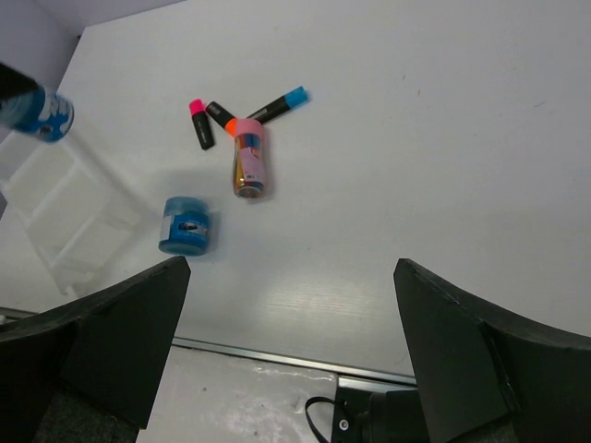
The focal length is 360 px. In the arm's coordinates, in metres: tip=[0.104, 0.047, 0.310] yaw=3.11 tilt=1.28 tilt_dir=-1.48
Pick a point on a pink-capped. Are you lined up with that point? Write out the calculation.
Pink-capped: at (245, 125)
Going straight down, the gripper lands at: (396, 330)
Error right in the picture: about -0.193 m
Error up in the picture: about 0.300 m
Picture right, in the arm's axes = (cos(yaw), sin(yaw)) = (cos(3.11), sin(3.11)) = (-1.000, 0.032)
Picture up, in the arm's axes = (-sin(yaw), cos(yaw)) = (-0.032, -1.000)
Move = error right * picture right + error up * picture up = -0.193 * (-1.000, 0.032) + 0.300 * (-0.032, -1.000) = (0.183, -0.306) m
Target = tip + move = (0.104, 0.047) + (0.183, -0.306) = (0.287, -0.259) m
Length of the move = sqrt(0.183^2 + (-0.306)^2) = 0.357 m
Lined up (within 0.02 m)? 0.357 >= 0.02, so no
